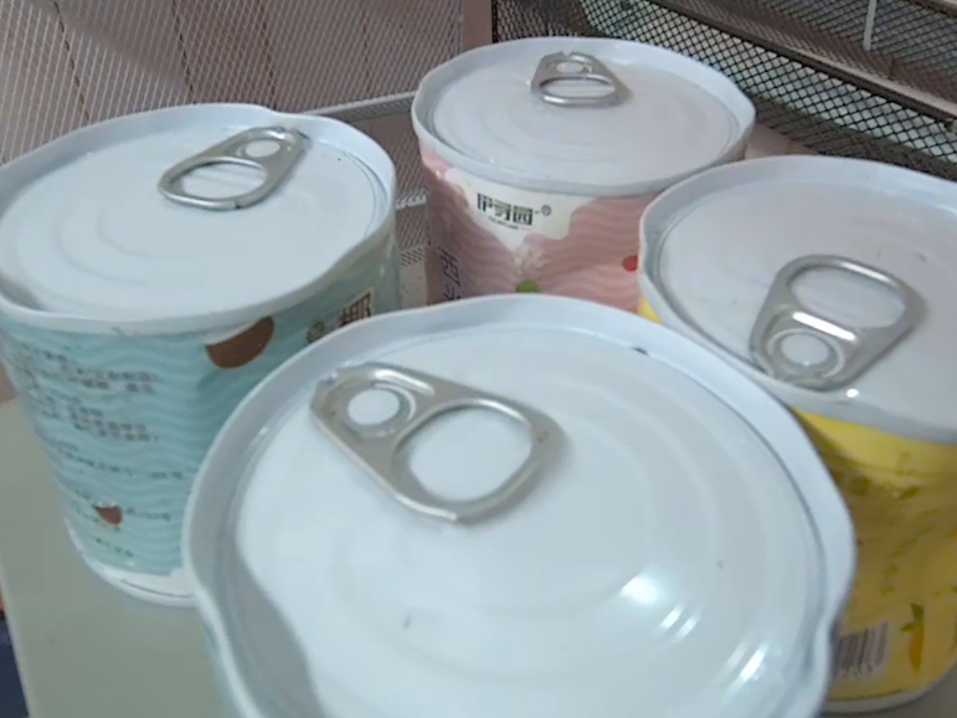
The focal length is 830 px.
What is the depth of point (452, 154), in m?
0.167
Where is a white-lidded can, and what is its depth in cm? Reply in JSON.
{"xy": [524, 528], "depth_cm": 9.2}
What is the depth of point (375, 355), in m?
0.118
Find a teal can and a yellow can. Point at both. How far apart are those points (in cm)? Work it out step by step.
Teal can: at (168, 249), depth ≈ 13.9 cm
Yellow can: at (937, 331), depth ≈ 12.5 cm
Difference across the image ≈ 12.2 cm
Depth difference = 13.9 − 12.5 = 1.4 cm
Total distance = √(difference across the image² + depth difference²) = √(12.2² + 1.4²) = 12.3 cm
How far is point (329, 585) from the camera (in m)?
0.088
